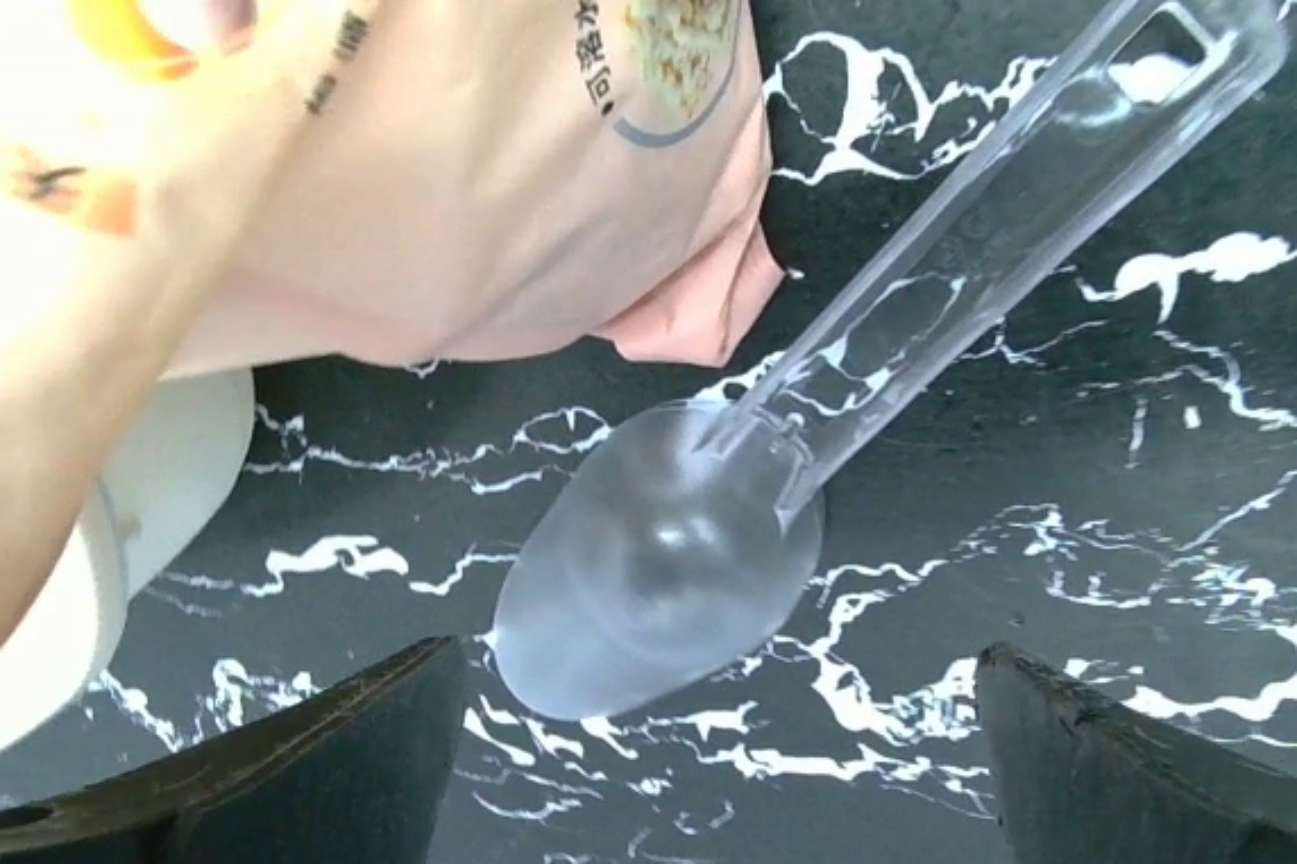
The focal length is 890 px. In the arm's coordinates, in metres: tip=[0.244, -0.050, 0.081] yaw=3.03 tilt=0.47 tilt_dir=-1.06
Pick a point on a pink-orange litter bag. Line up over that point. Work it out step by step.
Pink-orange litter bag: pixel (416, 227)
Where the gripper would land: (786, 539)
Offset right in the image ≈ -0.035 m
Offset up in the image ≈ 0.071 m
Image right, in the arm's axes = (cos(yaw), sin(yaw)) = (cos(3.03), sin(3.03)) = (-0.994, 0.111)
Image up, in the arm's axes = (-sin(yaw), cos(yaw)) = (-0.111, -0.994)
Move = offset right × image right + offset up × image up = -0.035 × (-0.994, 0.111) + 0.071 × (-0.111, -0.994) = (0.027, -0.074) m
Target = tip + move = (0.244, -0.050) + (0.027, -0.074) = (0.271, -0.124) m
Distance to move = √(0.027² + (-0.074)²) = 0.079 m
Lined up before the move (within 0.02 m)? 0.079 ≥ 0.02, so no
